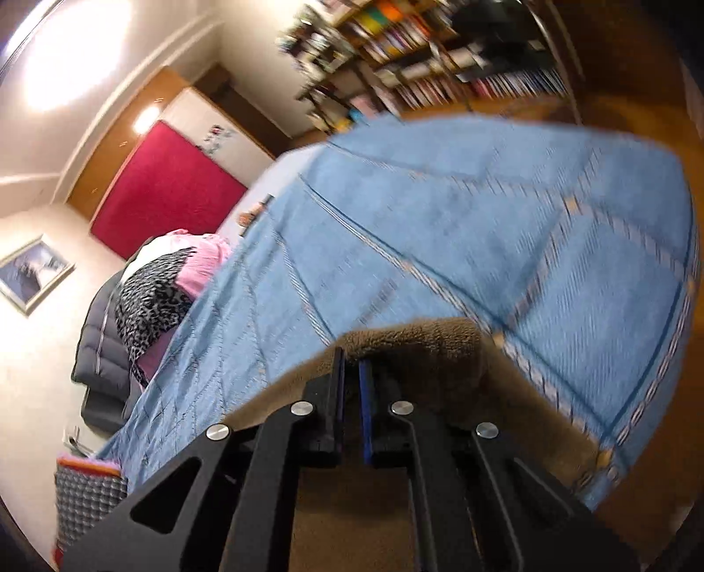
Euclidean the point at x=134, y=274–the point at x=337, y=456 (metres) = 1.93
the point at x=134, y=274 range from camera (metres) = 1.37
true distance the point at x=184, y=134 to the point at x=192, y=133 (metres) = 0.14
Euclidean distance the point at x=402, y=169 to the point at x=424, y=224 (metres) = 0.16
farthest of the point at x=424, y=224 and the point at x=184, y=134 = point at x=184, y=134
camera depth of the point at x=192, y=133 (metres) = 2.86
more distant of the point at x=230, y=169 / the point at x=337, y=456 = point at x=230, y=169
